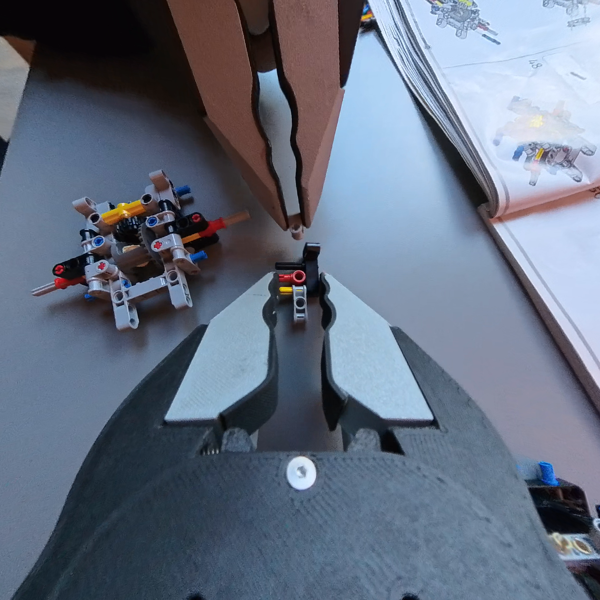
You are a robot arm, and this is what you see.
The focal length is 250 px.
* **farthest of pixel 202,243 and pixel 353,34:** Pixel 202,243
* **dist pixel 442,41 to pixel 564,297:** 20.5 centimeters
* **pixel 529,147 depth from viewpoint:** 15.5 centimeters
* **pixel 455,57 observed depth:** 18.5 centimeters
